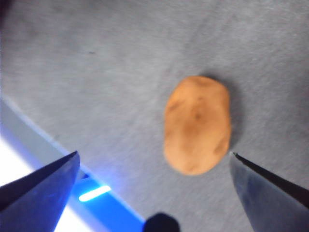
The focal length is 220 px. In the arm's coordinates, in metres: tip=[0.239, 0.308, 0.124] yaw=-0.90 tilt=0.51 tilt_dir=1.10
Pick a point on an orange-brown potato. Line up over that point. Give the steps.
Orange-brown potato: pixel (198, 125)
Where the gripper would land: (173, 150)
Error right in the image ≈ 0.022 m
Error up in the image ≈ 0.022 m
Image right, in the arm's axes = (cos(yaw), sin(yaw)) = (cos(-0.90), sin(-0.90)) = (0.622, -0.783)
Image up, in the arm's axes = (-sin(yaw), cos(yaw)) = (0.783, 0.622)
Move = error right × image right + error up × image up = 0.022 × (0.622, -0.783) + 0.022 × (0.783, 0.622) = (0.031, -0.004) m
Target = tip + move = (0.239, 0.308) + (0.031, -0.004) = (0.270, 0.304) m
Length of the move = √(0.031² + (-0.004)²) = 0.031 m
Already lined up (within 0.02 m)? 0.031 ≥ 0.02, so no
